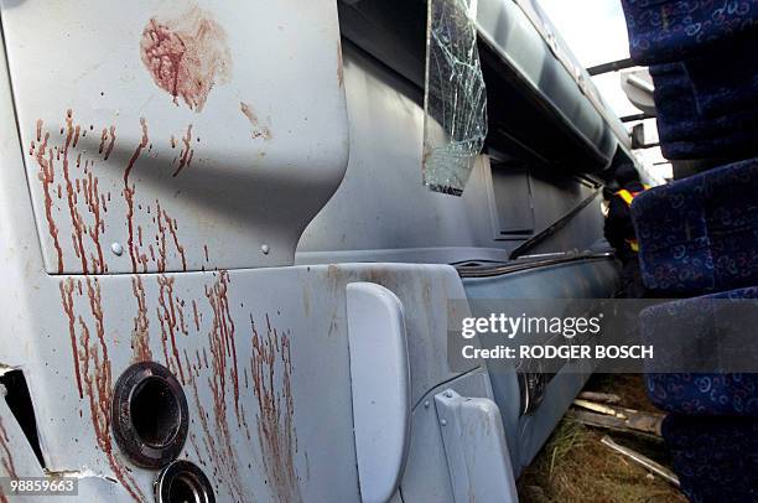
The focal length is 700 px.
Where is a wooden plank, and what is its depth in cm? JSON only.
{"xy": [643, 461], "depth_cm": 274.8}
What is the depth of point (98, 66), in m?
1.030
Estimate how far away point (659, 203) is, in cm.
235.2
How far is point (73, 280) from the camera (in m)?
0.987
